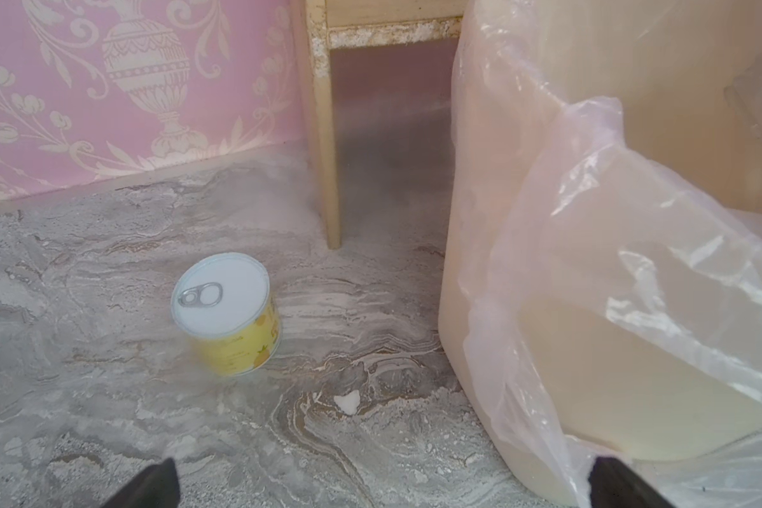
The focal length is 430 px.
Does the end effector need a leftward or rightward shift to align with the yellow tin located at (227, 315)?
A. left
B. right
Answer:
A
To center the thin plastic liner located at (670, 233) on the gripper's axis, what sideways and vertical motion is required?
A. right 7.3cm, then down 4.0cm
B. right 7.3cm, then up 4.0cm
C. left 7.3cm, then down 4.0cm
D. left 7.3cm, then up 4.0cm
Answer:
B
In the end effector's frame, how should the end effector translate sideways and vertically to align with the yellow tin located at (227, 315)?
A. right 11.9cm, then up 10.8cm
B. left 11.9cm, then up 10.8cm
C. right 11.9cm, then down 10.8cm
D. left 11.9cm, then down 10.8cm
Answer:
D
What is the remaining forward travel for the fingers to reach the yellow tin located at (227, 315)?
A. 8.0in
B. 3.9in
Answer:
A
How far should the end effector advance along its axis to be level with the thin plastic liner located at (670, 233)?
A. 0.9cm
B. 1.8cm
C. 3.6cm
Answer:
C
